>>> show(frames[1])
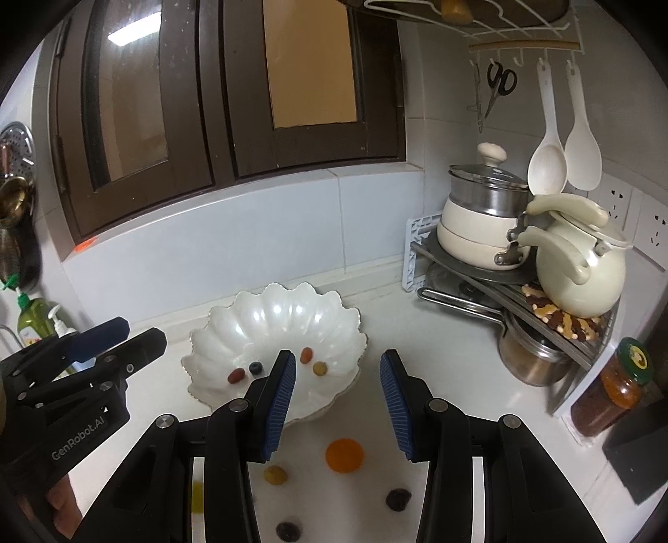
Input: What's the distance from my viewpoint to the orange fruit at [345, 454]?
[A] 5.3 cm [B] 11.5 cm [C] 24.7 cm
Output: C
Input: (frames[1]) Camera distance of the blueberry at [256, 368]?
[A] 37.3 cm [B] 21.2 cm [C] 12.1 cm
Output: A
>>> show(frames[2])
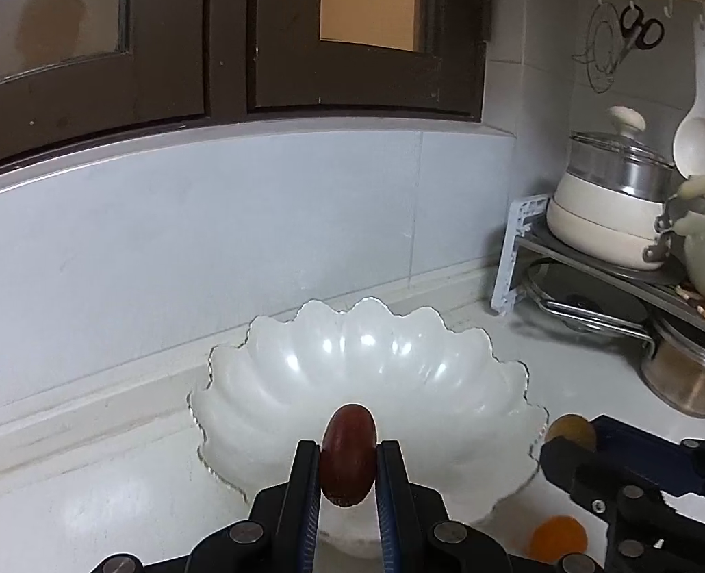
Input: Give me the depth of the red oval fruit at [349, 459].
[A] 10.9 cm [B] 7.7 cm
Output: A
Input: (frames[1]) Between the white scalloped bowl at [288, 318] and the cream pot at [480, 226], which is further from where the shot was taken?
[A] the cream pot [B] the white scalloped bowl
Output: B
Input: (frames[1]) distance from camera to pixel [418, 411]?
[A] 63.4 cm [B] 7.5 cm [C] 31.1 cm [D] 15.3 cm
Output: B
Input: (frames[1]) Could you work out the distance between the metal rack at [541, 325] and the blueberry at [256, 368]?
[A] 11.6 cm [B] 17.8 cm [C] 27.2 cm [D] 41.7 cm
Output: D
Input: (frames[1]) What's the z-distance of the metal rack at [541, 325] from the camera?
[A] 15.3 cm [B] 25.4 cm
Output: B
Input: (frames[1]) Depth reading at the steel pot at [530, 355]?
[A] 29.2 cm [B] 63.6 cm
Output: A
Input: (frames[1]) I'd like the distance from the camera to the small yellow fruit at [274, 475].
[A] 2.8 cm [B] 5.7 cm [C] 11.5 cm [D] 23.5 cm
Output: D
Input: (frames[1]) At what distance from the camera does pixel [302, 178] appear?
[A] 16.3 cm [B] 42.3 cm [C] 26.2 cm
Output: B
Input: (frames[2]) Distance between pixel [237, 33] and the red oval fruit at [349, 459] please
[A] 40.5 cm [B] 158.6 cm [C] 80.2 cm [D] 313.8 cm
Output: A
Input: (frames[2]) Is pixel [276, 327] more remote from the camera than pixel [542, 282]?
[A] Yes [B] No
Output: B
